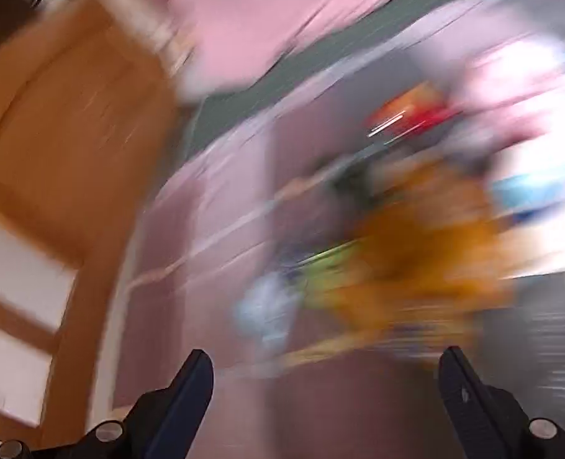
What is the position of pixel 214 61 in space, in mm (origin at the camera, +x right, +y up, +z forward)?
(-155, 365, 771)

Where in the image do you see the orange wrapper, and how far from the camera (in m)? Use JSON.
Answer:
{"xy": [428, 256], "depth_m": 0.215}

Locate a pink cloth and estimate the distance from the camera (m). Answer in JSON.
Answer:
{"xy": [510, 74], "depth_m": 0.250}

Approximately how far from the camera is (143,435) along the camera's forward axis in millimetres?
75

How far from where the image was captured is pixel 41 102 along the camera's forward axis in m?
0.599

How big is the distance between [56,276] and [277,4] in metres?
0.661

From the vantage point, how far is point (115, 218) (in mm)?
669

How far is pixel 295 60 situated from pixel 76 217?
494 millimetres

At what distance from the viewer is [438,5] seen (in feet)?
1.689

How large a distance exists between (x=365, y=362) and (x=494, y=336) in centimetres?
9.9

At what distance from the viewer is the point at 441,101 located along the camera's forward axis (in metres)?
0.379

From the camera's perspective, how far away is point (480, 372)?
0.212m

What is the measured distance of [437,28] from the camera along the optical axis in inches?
18.53

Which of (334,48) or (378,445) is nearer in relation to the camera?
(378,445)

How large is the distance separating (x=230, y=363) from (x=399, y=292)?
201mm

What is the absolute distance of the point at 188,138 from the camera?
0.794m

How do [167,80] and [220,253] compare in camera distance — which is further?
[167,80]

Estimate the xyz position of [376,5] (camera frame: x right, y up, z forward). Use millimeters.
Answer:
(170, 446, 645)

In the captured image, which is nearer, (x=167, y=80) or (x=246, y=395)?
(x=246, y=395)
